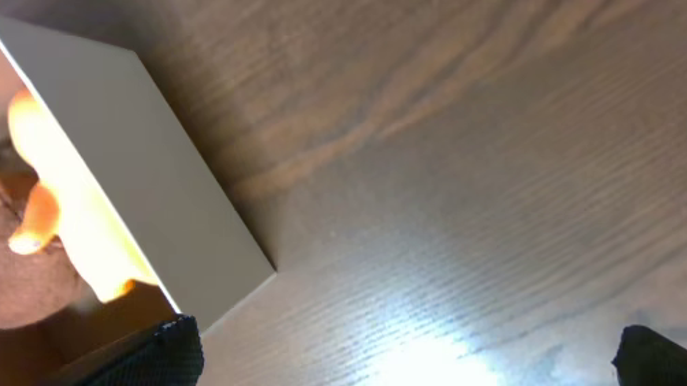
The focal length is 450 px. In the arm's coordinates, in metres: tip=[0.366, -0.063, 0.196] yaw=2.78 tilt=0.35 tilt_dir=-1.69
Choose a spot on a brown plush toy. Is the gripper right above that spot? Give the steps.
Brown plush toy: at (23, 285)
Going straight down, the gripper lands at: (433, 216)
Gap right in the image ≈ -0.244 m
Gap up in the image ≈ -0.038 m
Image right, in the arm's axes = (cos(yaw), sin(yaw)) = (cos(2.78), sin(2.78)) = (-0.935, 0.354)
Image up, in the arm's axes = (-sin(yaw), cos(yaw)) = (-0.354, -0.935)
Move = gap right × image right + gap up × image up = -0.244 × (-0.935, 0.354) + (-0.038) × (-0.354, -0.935) = (0.242, -0.051) m
New position = tip + move = (0.366, -0.063) + (0.242, -0.051) = (0.608, -0.114) m
Distance to move = √(0.242² + (-0.051)²) = 0.247 m
Lined up (within 0.02 m)? 0.247 ≥ 0.02, so no
